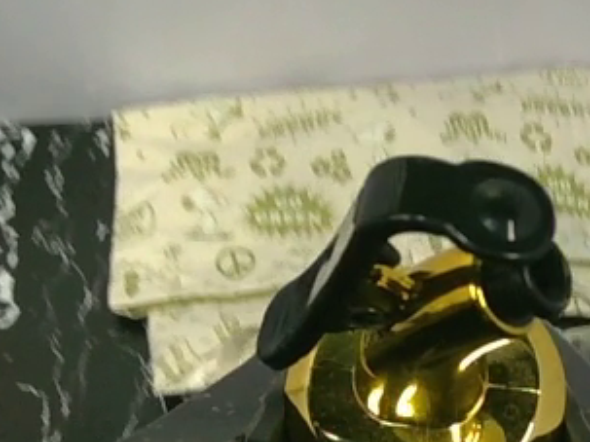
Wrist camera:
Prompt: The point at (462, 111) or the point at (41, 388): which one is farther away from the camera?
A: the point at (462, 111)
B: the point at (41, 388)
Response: A

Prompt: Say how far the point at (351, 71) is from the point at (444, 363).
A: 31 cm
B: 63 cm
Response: B

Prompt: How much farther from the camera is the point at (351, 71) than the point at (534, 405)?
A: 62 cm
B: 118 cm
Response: A

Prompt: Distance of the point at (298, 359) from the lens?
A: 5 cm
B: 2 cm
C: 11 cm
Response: C

